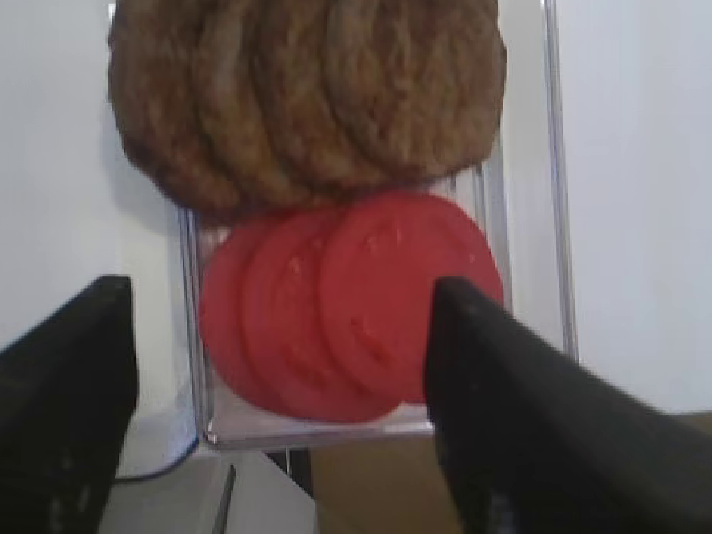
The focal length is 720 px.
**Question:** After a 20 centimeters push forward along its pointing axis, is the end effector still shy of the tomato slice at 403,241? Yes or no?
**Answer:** No.

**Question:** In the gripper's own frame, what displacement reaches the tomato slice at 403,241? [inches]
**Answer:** right 1.8, down 2.0, forward 5.3

